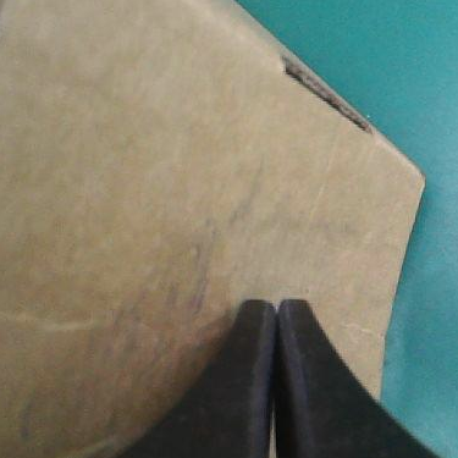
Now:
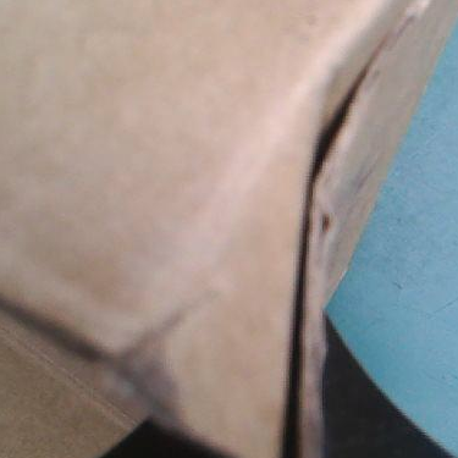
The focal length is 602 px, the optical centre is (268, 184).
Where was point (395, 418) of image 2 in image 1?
on the gripper
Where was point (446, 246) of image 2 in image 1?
out of view
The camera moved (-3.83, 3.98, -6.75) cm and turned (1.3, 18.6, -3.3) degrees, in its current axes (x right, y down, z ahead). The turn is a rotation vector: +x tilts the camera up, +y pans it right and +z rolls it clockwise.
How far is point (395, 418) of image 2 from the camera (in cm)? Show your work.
Match in image 1: it moves with the camera, so can't triangulate
Estimated depth ≈ 8.0 cm
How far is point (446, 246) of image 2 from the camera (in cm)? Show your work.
Match in image 1: out of view, so can't triangulate
Estimated depth ≈ 30.0 cm
